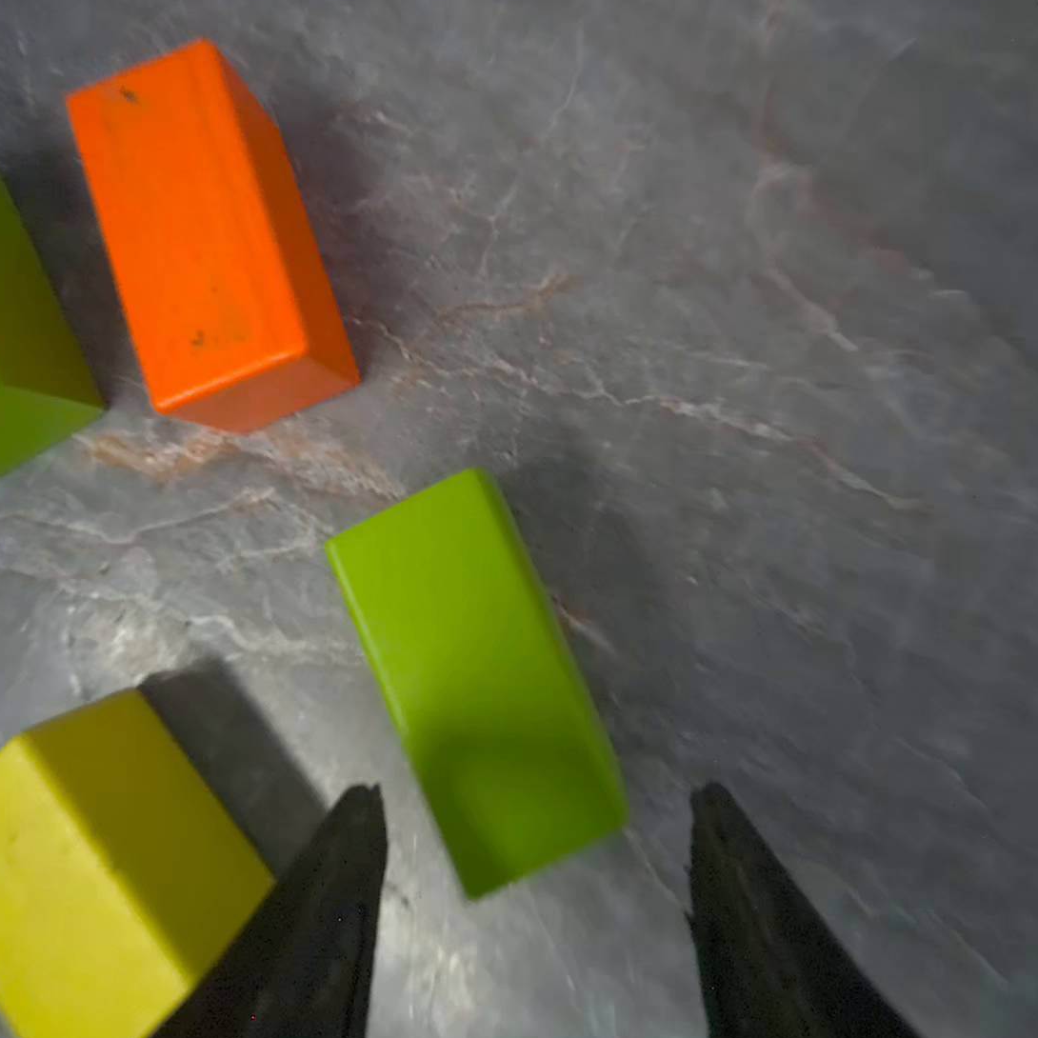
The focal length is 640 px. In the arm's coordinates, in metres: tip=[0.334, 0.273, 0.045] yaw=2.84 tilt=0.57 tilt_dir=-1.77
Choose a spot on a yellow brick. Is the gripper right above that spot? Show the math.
Yellow brick: at (74, 868)
Where the gripper would land: (530, 811)
Gap right in the image ≈ -0.078 m
Gap up in the image ≈ -0.013 m
Image right, in the arm's axes = (cos(yaw), sin(yaw)) = (cos(2.84), sin(2.84)) = (-0.955, 0.297)
Image up, in the arm's axes = (-sin(yaw), cos(yaw)) = (-0.297, -0.955)
Move = gap right × image right + gap up × image up = -0.078 × (-0.955, 0.297) + (-0.013) × (-0.297, -0.955) = (0.078, -0.011) m
Target = tip + move = (0.334, 0.273) + (0.078, -0.011) = (0.412, 0.262) m
Distance to move = √(0.078² + (-0.011)²) = 0.079 m
Lined up (within 0.02 m)? 0.079 ≥ 0.02, so no
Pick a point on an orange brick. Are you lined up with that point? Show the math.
Orange brick: at (202, 234)
Where the gripper would land: (530, 811)
Gap right in the image ≈ -0.059 m
Gap up in the image ≈ 0.089 m
Image right, in the arm's axes = (cos(yaw), sin(yaw)) = (cos(2.84), sin(2.84)) = (-0.955, 0.297)
Image up, in the arm's axes = (-sin(yaw), cos(yaw)) = (-0.297, -0.955)
Move = gap right × image right + gap up × image up = -0.059 × (-0.955, 0.297) + 0.089 × (-0.297, -0.955) = (0.030, -0.103) m
Target = tip + move = (0.334, 0.273) + (0.030, -0.103) = (0.364, 0.170) m
Distance to move = √(0.030² + (-0.103)²) = 0.107 m
Lined up (within 0.02 m)? 0.107 ≥ 0.02, so no
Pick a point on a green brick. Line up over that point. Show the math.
Green brick: at (470, 660)
Where the gripper would land: (530, 811)
Gap right in the image ≈ -0.010 m
Gap up in the image ≈ 0.022 m
Image right, in the arm's axes = (cos(yaw), sin(yaw)) = (cos(2.84), sin(2.84)) = (-0.955, 0.297)
Image up, in the arm's axes = (-sin(yaw), cos(yaw)) = (-0.297, -0.955)
Move = gap right × image right + gap up × image up = -0.010 × (-0.955, 0.297) + 0.022 × (-0.297, -0.955) = (0.003, -0.024) m
Target = tip + move = (0.334, 0.273) + (0.003, -0.024) = (0.337, 0.249) m
Distance to move = √(0.003² + (-0.024)²) = 0.024 m
Lined up before moving (within 0.02 m)? 0.024 ≥ 0.02, so no
